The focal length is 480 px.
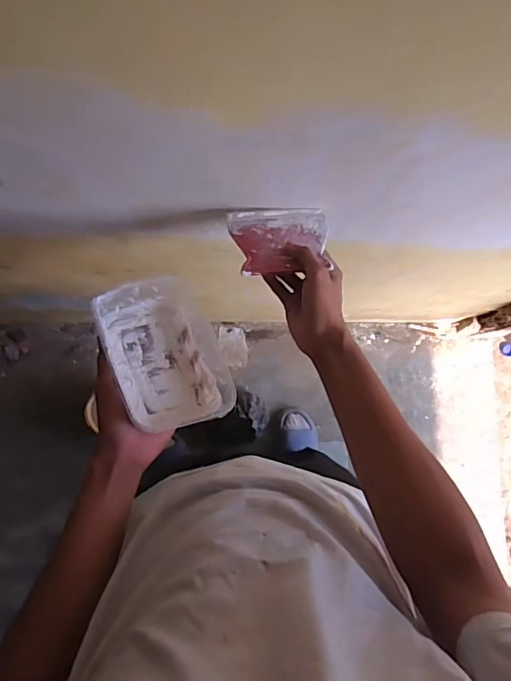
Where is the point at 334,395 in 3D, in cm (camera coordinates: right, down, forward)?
(8.4, 5.9, 51.5)

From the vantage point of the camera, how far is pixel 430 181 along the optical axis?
553 mm

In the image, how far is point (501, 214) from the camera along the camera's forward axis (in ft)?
2.023

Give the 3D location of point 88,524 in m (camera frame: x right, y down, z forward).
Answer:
(-0.158, 0.175, 0.458)

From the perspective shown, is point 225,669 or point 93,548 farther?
point 93,548

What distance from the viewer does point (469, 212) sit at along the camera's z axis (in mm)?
618

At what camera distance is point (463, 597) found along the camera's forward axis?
0.399 meters

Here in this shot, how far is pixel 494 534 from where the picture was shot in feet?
4.790

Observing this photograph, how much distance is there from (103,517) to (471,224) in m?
0.578

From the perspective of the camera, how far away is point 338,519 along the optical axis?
469 mm

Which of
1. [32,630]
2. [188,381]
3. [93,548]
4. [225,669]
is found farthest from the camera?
[188,381]

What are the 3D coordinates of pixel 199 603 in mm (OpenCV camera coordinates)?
(-40, 184, 338)

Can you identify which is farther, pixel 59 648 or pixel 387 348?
pixel 387 348

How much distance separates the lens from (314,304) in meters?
0.528

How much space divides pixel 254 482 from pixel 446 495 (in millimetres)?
180

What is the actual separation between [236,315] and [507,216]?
946 millimetres

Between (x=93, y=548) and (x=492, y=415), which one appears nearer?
(x=93, y=548)

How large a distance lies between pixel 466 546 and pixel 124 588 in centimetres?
28.9

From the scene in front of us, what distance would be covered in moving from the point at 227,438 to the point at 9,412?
653 mm

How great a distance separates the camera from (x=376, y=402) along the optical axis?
19.14 inches

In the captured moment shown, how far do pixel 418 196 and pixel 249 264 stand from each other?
0.224 meters

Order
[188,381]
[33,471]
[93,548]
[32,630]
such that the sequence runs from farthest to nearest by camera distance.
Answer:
[33,471], [188,381], [93,548], [32,630]

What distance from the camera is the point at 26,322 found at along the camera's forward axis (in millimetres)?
1434
